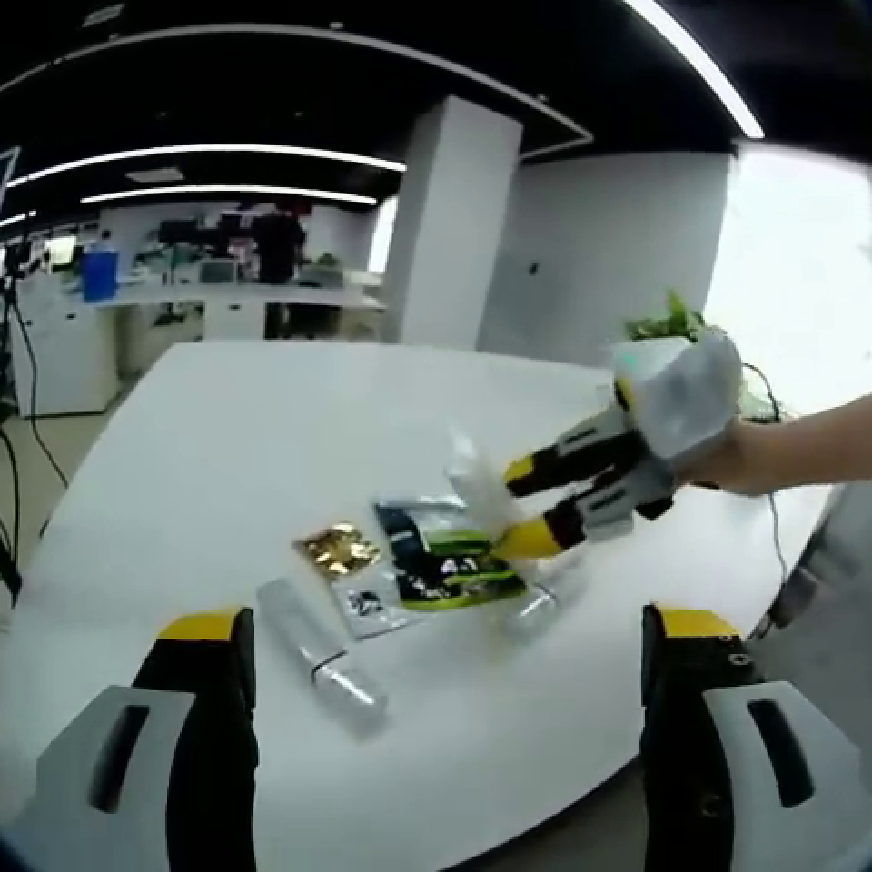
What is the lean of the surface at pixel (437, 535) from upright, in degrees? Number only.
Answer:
89
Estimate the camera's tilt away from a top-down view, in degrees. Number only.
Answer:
67
